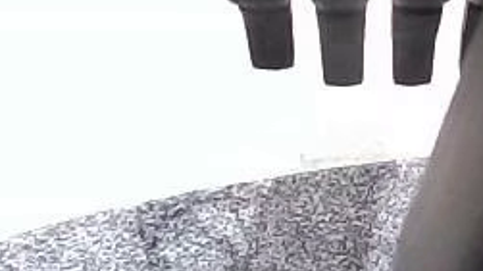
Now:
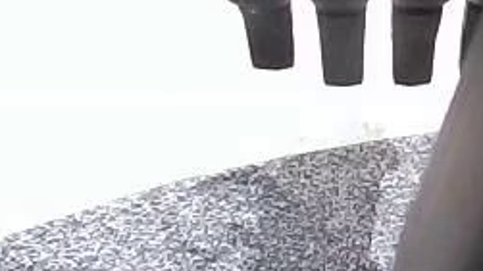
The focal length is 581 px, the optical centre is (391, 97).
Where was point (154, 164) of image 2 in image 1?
[64, 195]
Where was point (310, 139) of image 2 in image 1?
[238, 170]
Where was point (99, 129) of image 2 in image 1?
[4, 157]
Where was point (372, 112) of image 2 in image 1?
[306, 142]
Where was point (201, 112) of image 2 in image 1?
[118, 139]
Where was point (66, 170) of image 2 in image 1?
out of view
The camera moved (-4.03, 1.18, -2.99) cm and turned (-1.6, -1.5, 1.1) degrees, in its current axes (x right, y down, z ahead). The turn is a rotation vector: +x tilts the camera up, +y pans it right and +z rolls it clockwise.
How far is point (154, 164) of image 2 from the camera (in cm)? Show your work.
In image 1: (64, 195)
Lens distortion: small
Corrected for the turn = (64, 195) rotated by (1.6, 1.5, -1.1) degrees = (87, 183)
Shift in x = 87 - 154 = -67 px
Pixels from centre = 87 - 391 = -304 px
Depth = (focal length * move right - pixels from centre * move ahead) / shift = (581 * (-4.03) - (-304) * (-2.99)) / (-67) = (-2341.43 - 908.96) / (-67) = -3250.39 / (-67) = 48.5 cm
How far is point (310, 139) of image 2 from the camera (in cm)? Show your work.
In image 1: (238, 170)
Lens distortion: small
Corrected for the turn = (238, 170) rotated by (1.6, 1.5, -1.1) degrees = (256, 156)
Shift in x = 256 - 310 = -54 px
Pixels from centre = 256 - 391 = -135 px
Depth = (focal length * move right - pixels from centre * move ahead) / shift = (581 * (-4.03) - (-135) * (-2.99)) / (-54) = (-2341.43 - 403.65) / (-54) = -2745.08 / (-54) = 50.8 cm
